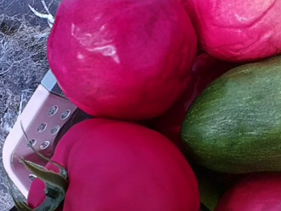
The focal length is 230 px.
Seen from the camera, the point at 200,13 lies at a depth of 9.8 centimetres.
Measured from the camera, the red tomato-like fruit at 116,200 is 6.8 centimetres away.
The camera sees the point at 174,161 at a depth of 8.5 centimetres.
